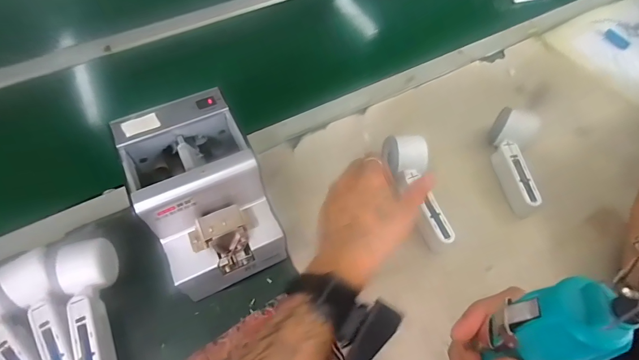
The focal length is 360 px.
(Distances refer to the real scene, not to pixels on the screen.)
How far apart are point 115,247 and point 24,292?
0.092 m

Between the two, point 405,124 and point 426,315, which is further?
point 405,124

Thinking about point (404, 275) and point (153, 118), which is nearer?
point (153, 118)

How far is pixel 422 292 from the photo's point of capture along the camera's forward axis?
0.437m

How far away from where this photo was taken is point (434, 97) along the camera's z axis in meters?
0.597

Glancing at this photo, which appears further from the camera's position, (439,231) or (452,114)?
(452,114)

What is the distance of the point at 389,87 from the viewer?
1.985 ft

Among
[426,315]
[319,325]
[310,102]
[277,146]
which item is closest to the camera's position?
[319,325]

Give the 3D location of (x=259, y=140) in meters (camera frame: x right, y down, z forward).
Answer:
(-0.089, -0.058, 0.532)

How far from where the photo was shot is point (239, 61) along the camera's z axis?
901mm

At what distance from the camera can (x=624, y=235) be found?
0.425m

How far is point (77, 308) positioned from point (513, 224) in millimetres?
523

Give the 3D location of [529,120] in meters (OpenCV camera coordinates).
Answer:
(0.302, -0.086, 0.516)

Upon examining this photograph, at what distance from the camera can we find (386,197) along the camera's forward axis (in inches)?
13.71

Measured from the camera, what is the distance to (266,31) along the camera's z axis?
0.884 metres

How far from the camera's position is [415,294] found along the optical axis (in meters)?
0.439

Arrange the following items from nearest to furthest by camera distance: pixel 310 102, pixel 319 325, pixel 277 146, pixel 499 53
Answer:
pixel 319 325
pixel 277 146
pixel 499 53
pixel 310 102

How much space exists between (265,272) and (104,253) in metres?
0.188

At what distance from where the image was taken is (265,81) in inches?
36.41

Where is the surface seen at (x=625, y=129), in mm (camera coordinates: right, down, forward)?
(468, -78, 549)

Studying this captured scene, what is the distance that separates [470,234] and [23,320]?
0.518 m

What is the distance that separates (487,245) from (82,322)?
47.3 cm

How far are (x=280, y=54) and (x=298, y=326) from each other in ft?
2.521
